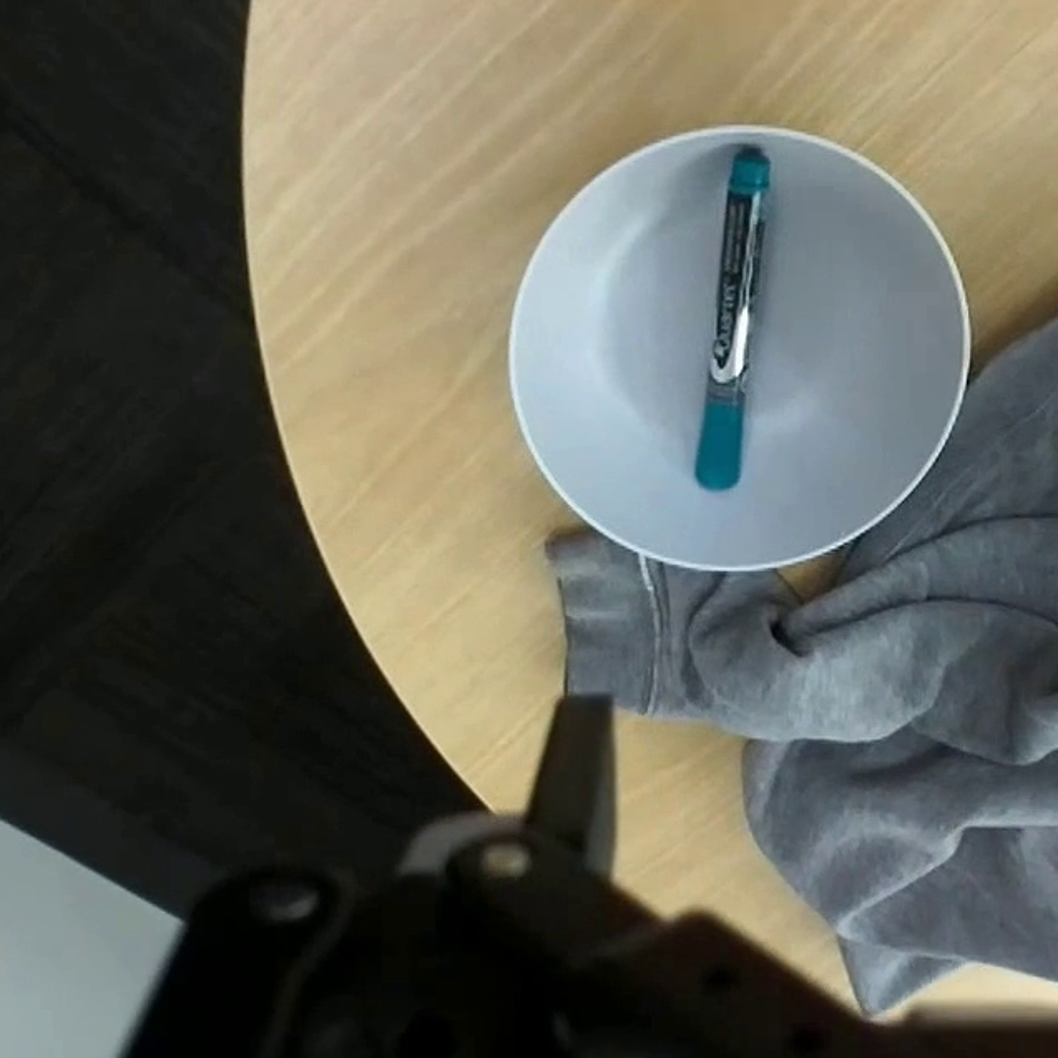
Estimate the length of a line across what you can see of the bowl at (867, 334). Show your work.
Real size ≈ 17.1 cm
Edge pixels: (509, 349), (970, 349)
Apparent size = 970 - 509 = 461 px
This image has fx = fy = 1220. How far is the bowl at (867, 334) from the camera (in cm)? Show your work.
Distance = focal length × real size / apparent size = 1220 × 17.1 / 461 = 45.3 cm
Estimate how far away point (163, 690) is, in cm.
141.2
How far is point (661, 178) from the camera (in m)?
0.445
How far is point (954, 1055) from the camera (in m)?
0.087
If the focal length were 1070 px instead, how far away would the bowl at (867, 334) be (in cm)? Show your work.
Distance = focal length × real size / apparent size = 1070 × 17.1 / 461 = 39.7 cm
